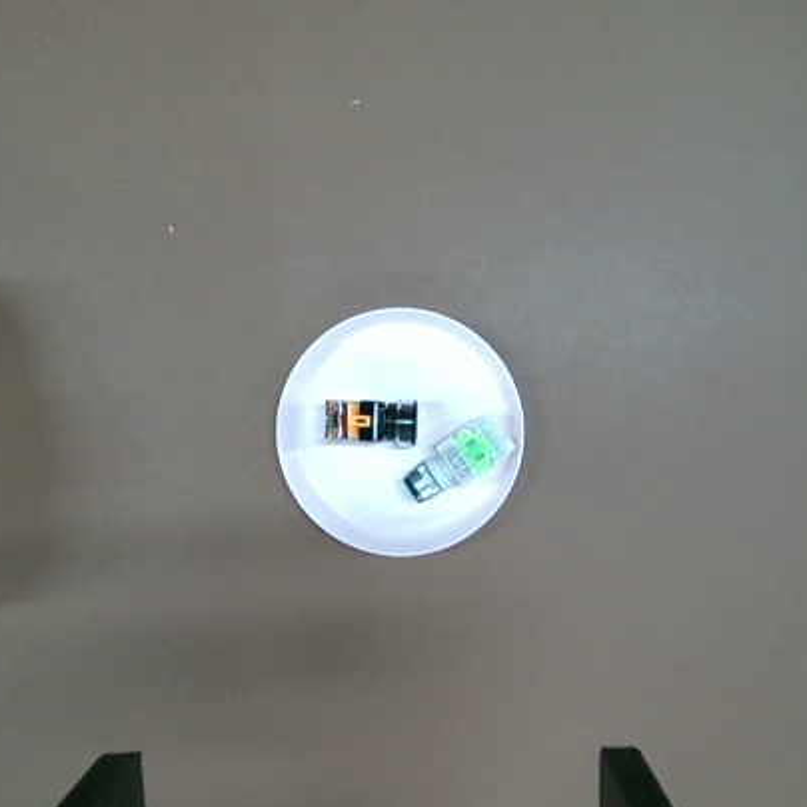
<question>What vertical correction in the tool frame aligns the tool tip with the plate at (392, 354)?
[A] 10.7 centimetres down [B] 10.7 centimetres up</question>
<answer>B</answer>
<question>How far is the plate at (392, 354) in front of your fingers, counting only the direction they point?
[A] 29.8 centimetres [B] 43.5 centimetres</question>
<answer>B</answer>
